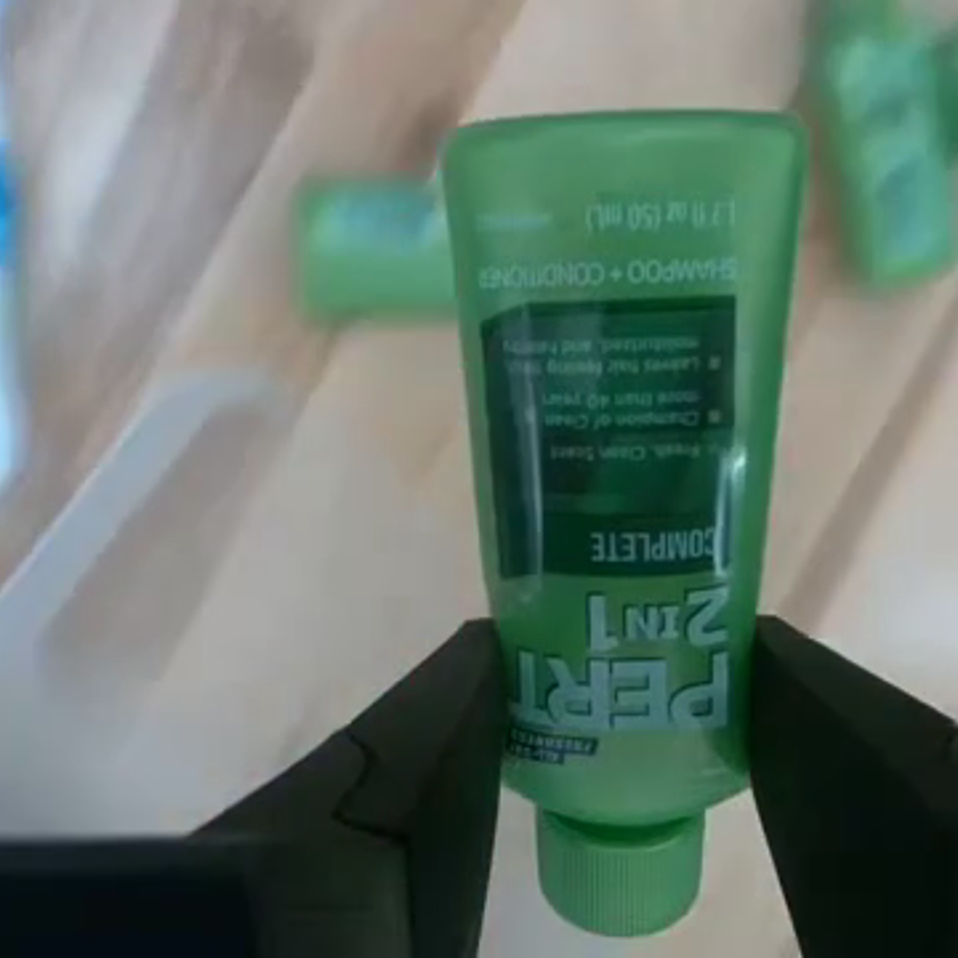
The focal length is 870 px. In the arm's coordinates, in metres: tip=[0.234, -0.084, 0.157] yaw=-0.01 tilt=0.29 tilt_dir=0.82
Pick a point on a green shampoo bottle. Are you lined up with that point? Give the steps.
Green shampoo bottle: pixel (610, 520)
Going straight down, the gripper lands at: (628, 637)
Gap right in the image: about -0.008 m
Gap up in the image: about 0.019 m
Image right, in the arm's axes = (cos(yaw), sin(yaw)) = (cos(-0.01), sin(-0.01)) = (1.000, -0.010)
Image up, in the arm's axes = (-sin(yaw), cos(yaw)) = (0.010, 1.000)
Move = gap right * image right + gap up * image up = -0.008 * (1.000, -0.010) + 0.019 * (0.010, 1.000) = (-0.008, 0.019) m
New position = tip + move = (0.234, -0.084) + (-0.008, 0.019) = (0.226, -0.065) m
Length of the move = sqrt((-0.008)^2 + 0.019^2) = 0.021 m
Lined up (within 0.02 m)? 0.021 >= 0.02, so no
